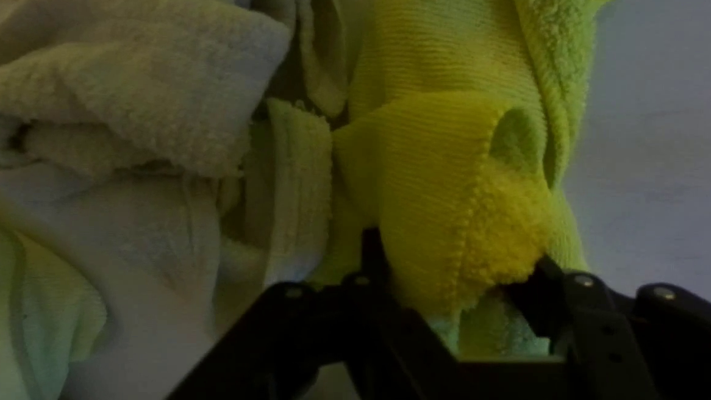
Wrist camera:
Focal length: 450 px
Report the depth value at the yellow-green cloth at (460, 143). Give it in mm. 131mm
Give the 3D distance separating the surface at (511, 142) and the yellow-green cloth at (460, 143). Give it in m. 0.020m
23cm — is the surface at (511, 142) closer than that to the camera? Yep
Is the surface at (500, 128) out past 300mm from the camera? Nope
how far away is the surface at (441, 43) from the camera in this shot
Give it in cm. 14.5cm
